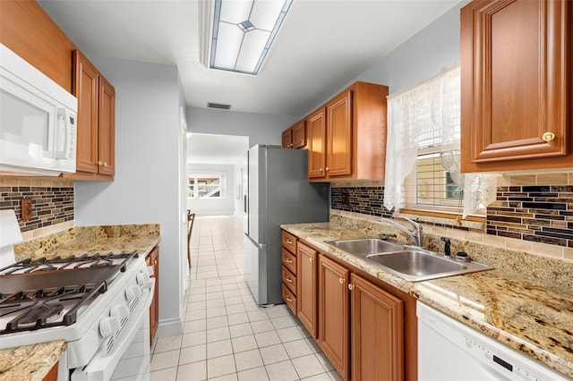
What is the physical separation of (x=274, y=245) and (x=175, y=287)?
3.43ft

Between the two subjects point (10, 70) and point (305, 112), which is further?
point (305, 112)

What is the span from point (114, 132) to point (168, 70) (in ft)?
2.48

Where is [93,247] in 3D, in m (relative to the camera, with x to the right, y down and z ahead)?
(-1.45, 0.43, 1.92)

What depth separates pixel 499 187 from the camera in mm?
1374

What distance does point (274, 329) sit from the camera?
237cm

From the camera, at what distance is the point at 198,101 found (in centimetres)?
329

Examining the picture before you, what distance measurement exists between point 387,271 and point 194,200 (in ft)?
35.1

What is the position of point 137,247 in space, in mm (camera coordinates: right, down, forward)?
(-1097, 419, 1882)

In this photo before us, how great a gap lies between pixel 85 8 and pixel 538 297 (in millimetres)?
2836

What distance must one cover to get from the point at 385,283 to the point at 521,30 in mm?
1210

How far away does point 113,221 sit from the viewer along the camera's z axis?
226 centimetres

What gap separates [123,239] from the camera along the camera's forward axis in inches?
86.1

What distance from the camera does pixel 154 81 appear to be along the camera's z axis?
2.35 meters

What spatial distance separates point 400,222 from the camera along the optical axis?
6.66 feet

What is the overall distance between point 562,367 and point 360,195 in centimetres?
196

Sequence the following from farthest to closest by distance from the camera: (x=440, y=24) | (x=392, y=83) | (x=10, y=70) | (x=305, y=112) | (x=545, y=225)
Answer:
1. (x=305, y=112)
2. (x=392, y=83)
3. (x=440, y=24)
4. (x=545, y=225)
5. (x=10, y=70)

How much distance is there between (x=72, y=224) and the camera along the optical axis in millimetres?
2143

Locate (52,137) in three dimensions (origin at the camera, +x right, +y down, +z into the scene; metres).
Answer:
(-1.01, -0.23, 1.10)

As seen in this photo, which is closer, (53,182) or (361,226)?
(53,182)

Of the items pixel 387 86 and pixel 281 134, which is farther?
pixel 281 134

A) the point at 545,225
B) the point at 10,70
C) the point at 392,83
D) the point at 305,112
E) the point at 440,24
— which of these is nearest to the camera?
the point at 10,70

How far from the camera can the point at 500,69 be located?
106cm
